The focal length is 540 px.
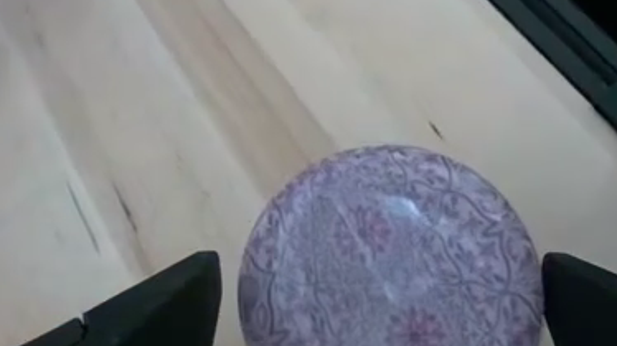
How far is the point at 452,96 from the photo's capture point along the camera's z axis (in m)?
0.16

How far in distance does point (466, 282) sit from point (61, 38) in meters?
0.16

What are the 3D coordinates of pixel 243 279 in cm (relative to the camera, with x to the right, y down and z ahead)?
(-1.3, 2.2, 10.9)

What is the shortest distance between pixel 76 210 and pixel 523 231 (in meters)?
0.12

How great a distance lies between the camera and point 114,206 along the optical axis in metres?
0.16

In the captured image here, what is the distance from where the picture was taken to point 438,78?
16.1 cm

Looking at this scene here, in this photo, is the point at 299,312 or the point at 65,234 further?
the point at 65,234

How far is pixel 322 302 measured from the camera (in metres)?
0.10

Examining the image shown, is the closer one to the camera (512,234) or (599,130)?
(512,234)

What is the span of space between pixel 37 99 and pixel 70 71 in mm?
14

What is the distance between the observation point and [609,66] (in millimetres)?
154

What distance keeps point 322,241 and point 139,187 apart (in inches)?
3.06

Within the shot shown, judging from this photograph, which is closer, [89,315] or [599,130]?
[89,315]

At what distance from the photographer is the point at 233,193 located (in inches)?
6.16

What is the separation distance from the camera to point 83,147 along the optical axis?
168mm

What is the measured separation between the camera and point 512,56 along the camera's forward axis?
6.31 inches

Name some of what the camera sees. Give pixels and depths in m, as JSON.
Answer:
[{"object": "round patterned lavender holder", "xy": [388, 292], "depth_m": 0.100}]

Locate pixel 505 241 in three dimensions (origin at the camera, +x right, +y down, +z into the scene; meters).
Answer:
(0.038, 0.013, 0.101)
